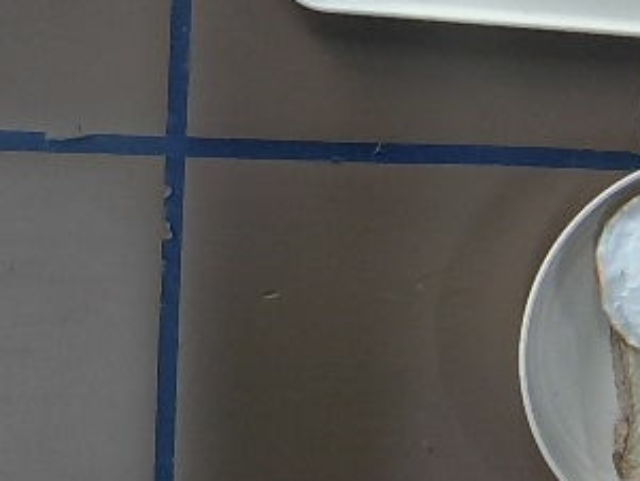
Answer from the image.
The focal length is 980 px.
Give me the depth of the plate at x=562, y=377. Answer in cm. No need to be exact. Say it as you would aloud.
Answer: Fifty-two centimetres
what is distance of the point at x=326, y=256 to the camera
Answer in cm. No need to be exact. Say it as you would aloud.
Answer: Fifty centimetres
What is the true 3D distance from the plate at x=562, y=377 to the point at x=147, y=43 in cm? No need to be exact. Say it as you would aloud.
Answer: Twenty-seven centimetres
